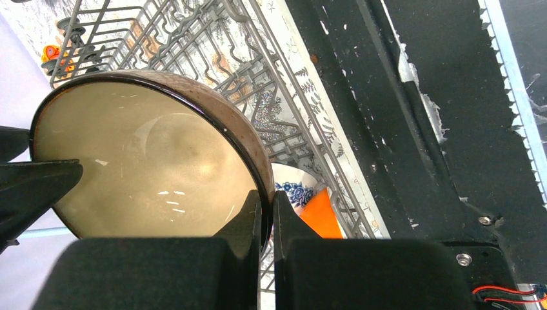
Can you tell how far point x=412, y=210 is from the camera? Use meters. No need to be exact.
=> about 0.32 meters
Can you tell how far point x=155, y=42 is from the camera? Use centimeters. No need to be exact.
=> about 42 centimeters
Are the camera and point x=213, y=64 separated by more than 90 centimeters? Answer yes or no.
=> no
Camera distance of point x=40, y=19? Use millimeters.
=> about 585 millimeters
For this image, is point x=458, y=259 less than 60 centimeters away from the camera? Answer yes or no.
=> yes
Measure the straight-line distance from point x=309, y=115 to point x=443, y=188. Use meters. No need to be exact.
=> about 0.16 meters
